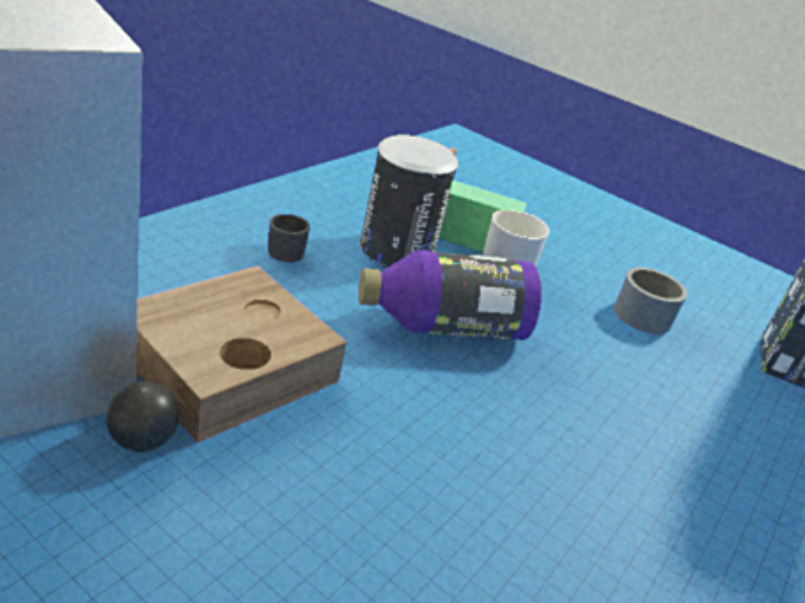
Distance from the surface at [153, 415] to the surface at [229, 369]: 6.1 centimeters
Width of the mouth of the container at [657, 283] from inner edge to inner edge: 5.0 centimeters
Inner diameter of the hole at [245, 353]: 3.5 centimeters
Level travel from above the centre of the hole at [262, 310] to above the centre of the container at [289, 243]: 14.9 centimeters
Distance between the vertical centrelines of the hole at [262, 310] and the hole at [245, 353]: 5.3 centimeters
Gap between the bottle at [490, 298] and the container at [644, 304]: 11.9 centimeters
